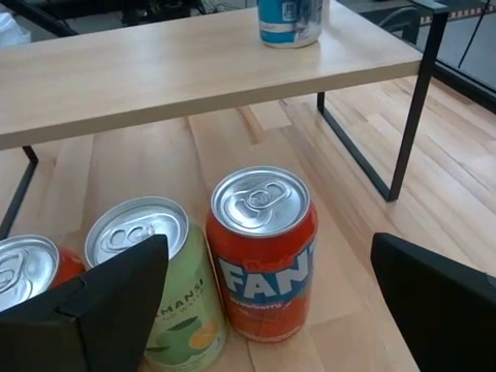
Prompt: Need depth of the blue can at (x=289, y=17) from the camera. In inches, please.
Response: Somewhere near 10.6 inches.

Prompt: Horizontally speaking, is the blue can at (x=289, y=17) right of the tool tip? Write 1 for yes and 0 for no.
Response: 1

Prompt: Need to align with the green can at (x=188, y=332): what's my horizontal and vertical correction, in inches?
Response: Go 1.7 inches to the left and 3.7 inches down.

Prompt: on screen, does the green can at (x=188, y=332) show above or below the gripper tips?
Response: In the image, the green can at (x=188, y=332) is below the gripper tips.

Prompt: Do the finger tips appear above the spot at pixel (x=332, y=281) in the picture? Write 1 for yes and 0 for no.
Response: 1.

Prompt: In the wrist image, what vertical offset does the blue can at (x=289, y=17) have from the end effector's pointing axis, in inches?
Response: The blue can at (x=289, y=17) is 3.5 inches up.

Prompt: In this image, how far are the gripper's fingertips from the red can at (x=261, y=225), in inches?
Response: About 2.6 inches.

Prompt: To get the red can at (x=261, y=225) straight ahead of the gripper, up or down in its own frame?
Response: In the gripper's frame, pointing straight at the red can at (x=261, y=225) requires the gripper to move down.

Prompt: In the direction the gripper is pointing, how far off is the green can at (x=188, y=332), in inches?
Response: Approximately 2.3 inches.

